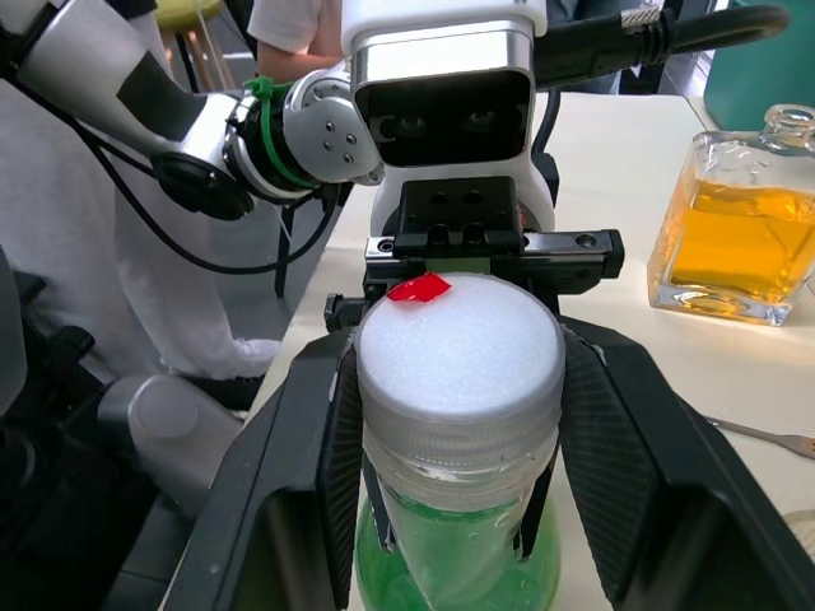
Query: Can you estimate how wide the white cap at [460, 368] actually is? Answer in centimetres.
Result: 3.3 cm
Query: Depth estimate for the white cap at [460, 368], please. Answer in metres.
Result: 0.082 m
